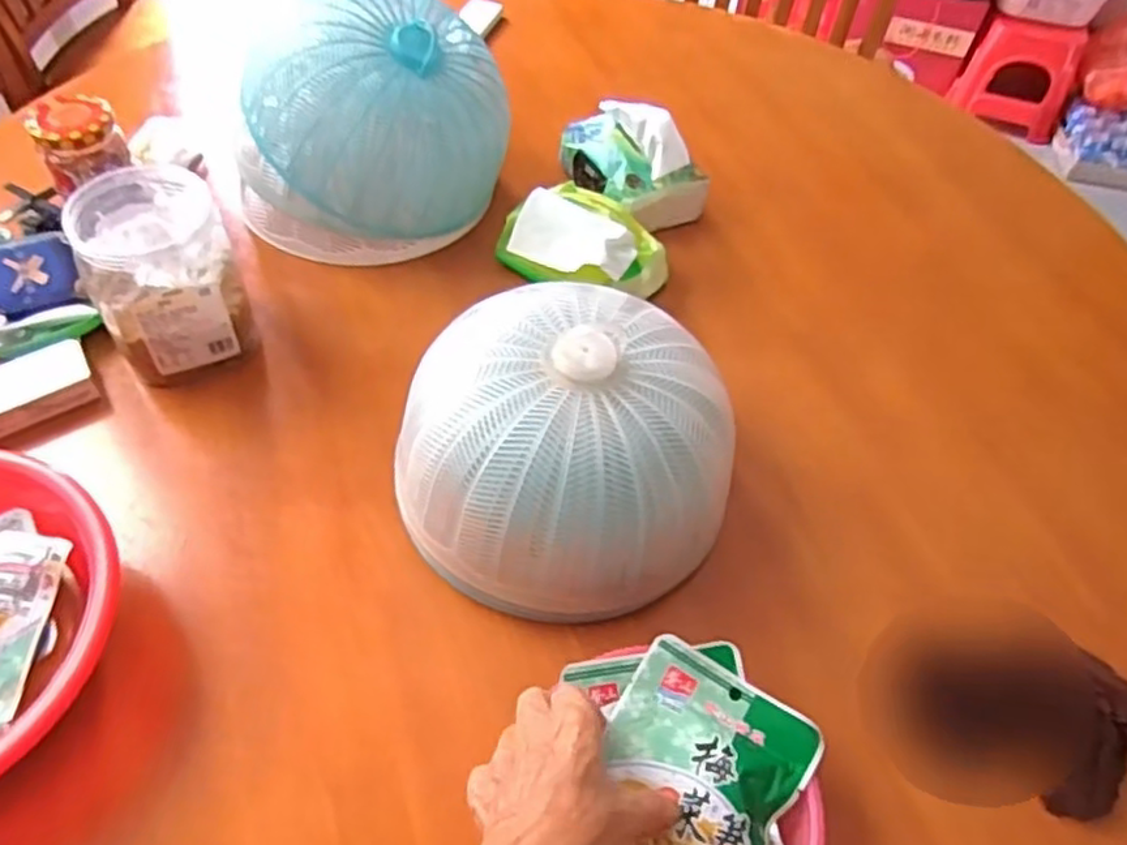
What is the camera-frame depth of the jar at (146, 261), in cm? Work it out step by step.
Edge pixels: (126, 166), (190, 371)
Actual span across the view ~ 16.9 cm
Span in the image = sqrt((190 - 126)**2 + (371 - 166)**2) = 215 px
Focal length ~ 820 px
Distance from the camera = focal length * actual span / span in the image = 820 * 16.9 / 215 = 64.5 cm
